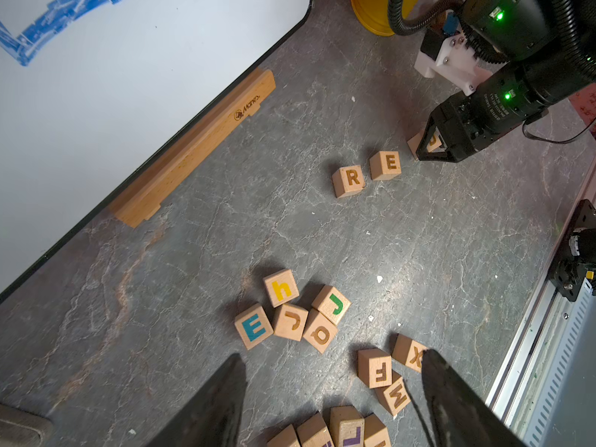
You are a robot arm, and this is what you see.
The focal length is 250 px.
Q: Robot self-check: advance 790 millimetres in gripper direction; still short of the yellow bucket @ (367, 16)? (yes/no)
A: No.
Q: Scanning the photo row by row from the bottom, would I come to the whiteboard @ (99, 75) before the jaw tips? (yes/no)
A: No.
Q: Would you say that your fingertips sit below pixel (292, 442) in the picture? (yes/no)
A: No.
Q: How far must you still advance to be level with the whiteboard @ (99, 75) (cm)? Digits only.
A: 12.3
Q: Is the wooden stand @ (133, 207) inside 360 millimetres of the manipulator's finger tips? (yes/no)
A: Yes.
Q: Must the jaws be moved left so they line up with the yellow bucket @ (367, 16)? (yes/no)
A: No.
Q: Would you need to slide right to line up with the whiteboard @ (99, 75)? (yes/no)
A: No.
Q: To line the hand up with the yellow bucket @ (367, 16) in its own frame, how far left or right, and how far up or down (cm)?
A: 5.1 right; 17.5 up
